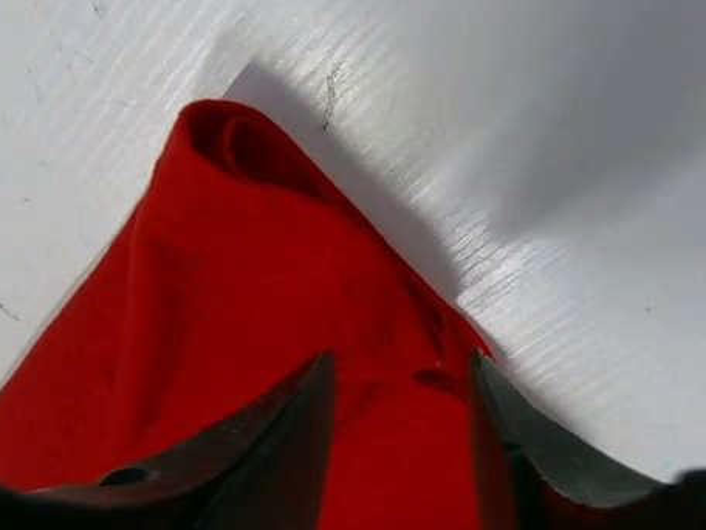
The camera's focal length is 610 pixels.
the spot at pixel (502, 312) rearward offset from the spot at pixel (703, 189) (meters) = 0.033
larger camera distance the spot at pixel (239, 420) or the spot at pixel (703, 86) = spot at pixel (703, 86)
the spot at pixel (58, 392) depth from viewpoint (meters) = 0.246
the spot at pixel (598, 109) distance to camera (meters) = 0.147
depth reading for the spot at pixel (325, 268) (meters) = 0.183
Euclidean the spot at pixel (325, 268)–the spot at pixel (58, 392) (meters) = 0.133
